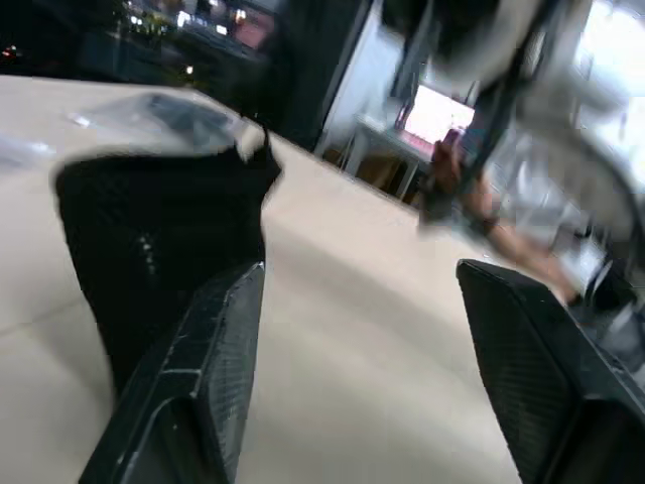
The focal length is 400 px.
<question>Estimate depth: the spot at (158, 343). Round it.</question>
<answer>7 cm</answer>
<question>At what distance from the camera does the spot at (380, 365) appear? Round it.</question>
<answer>33 cm</answer>
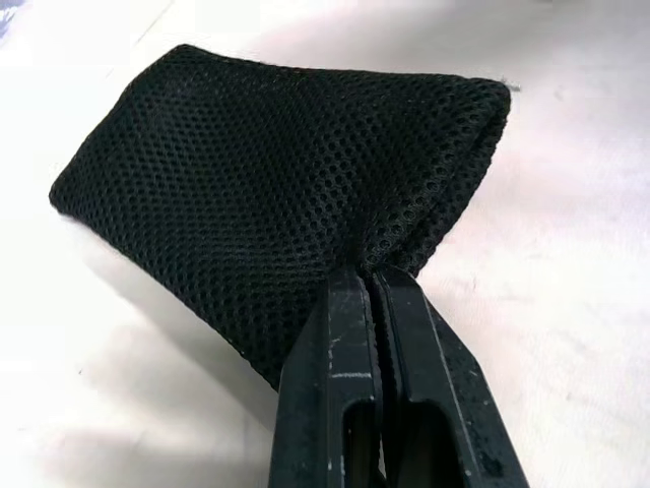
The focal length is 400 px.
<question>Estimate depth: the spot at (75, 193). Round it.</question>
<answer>16 cm</answer>
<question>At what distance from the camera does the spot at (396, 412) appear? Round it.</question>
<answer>6 cm</answer>
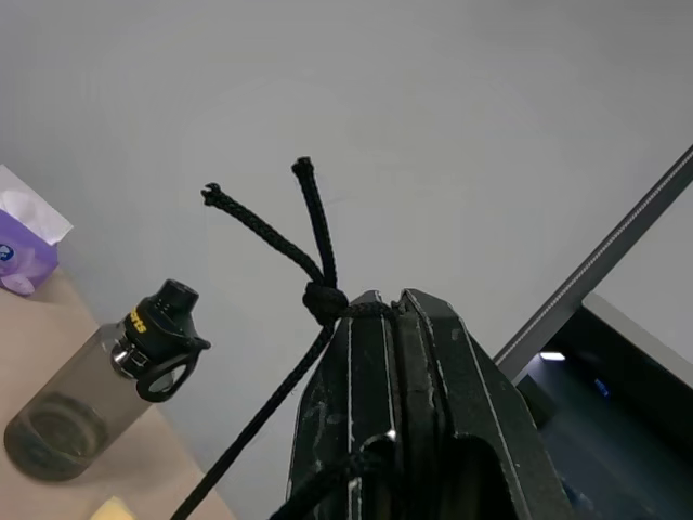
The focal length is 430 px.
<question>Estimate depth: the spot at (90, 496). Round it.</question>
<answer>34 cm</answer>
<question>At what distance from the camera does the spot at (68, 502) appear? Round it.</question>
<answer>32 cm</answer>
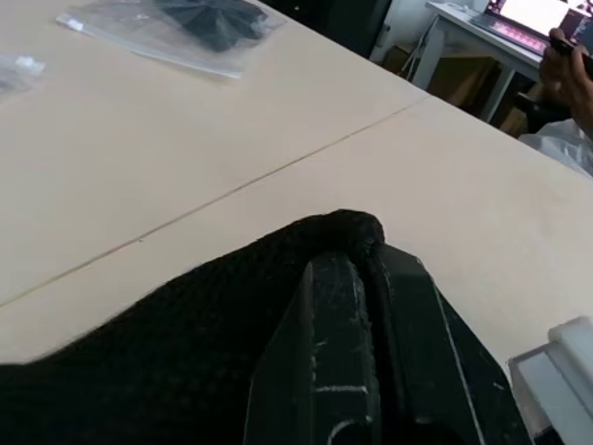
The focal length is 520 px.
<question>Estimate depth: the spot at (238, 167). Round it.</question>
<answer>39 cm</answer>
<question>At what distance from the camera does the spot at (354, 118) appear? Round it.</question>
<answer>53 cm</answer>
